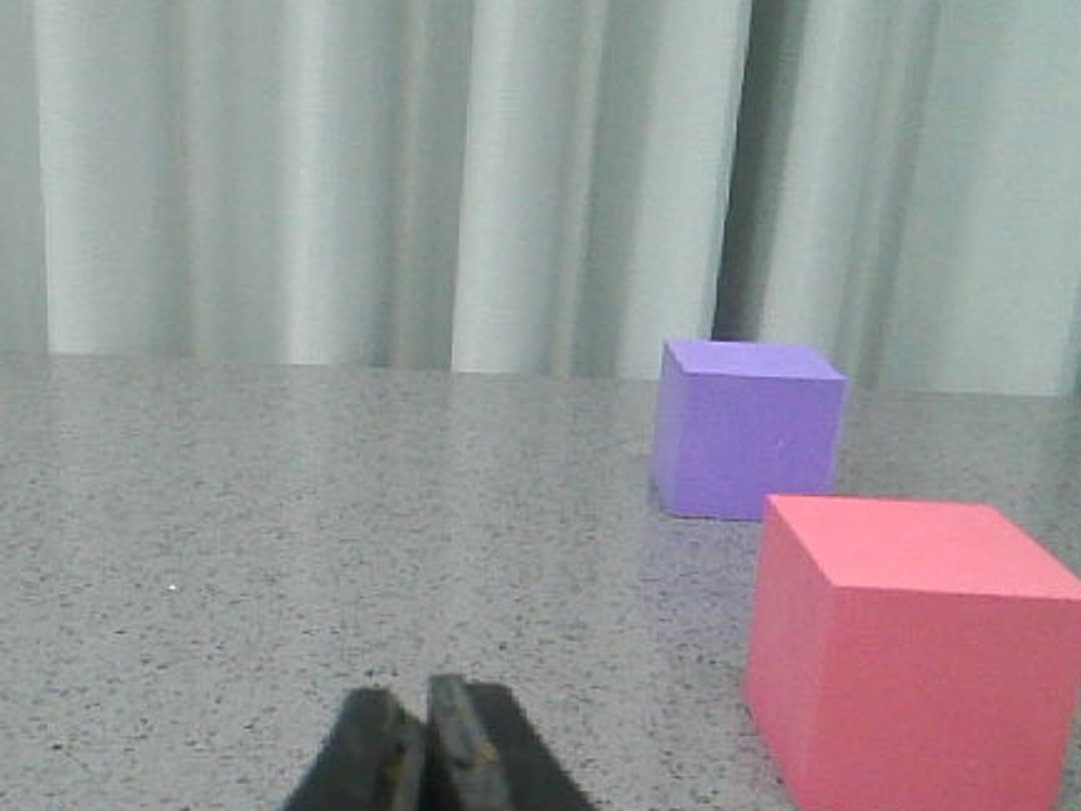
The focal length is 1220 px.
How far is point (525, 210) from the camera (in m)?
0.687
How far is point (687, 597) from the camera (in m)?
0.414
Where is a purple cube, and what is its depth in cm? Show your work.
Pixel: (750, 412)
Endpoints: (742, 517), (754, 345)
Span in the image = √((754 − 742)² + (517 − 345)²) = 172 px
Actual span ≈ 7.1 cm
Distance = focal length × actual span / span in the image = 1220 × 7.1 / 172 = 50.4 cm
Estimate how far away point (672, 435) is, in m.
0.494
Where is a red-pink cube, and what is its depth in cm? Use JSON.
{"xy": [922, 632], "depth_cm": 27.9}
